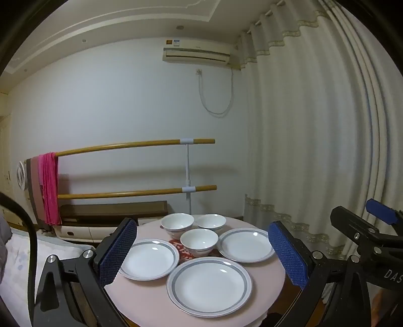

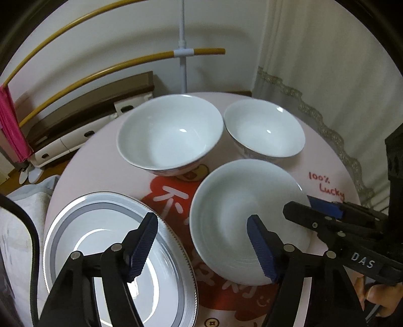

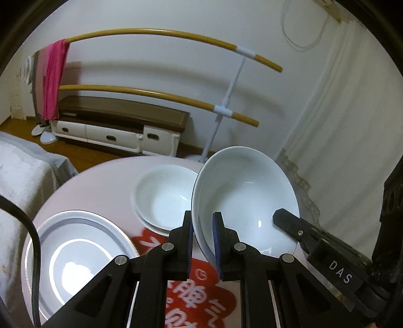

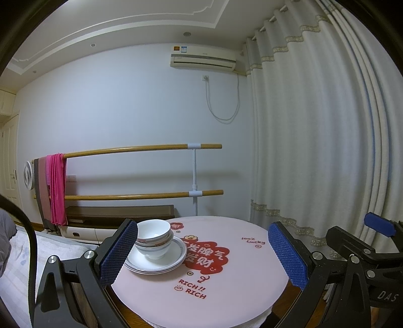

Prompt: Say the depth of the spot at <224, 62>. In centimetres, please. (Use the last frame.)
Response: 145 cm

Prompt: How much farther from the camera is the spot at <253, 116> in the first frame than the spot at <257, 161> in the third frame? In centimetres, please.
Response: 147 cm

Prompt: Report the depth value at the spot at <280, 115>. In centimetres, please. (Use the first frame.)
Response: 133 cm

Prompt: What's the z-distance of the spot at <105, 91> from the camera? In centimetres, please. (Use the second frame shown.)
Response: 94 cm

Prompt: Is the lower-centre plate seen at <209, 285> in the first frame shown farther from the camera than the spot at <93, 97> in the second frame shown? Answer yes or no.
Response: no

